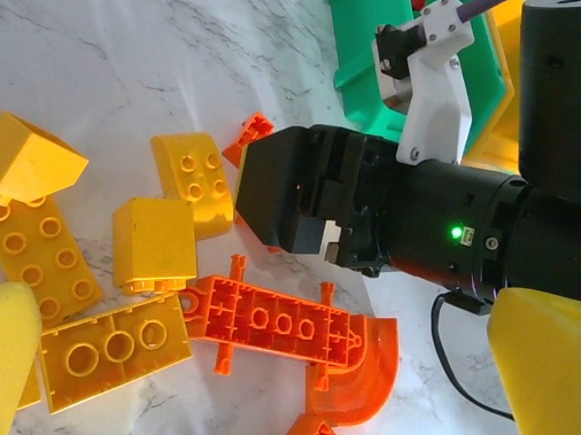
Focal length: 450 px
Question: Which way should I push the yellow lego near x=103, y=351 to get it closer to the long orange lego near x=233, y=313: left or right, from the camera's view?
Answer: right

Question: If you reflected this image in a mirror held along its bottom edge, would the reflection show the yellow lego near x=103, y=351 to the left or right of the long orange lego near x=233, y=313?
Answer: left

